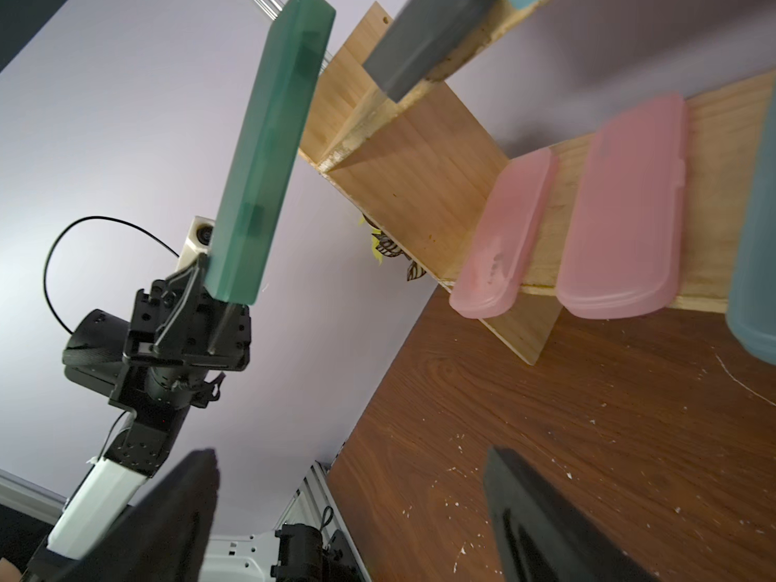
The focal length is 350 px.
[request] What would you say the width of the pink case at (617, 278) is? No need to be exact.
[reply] 0.08 m
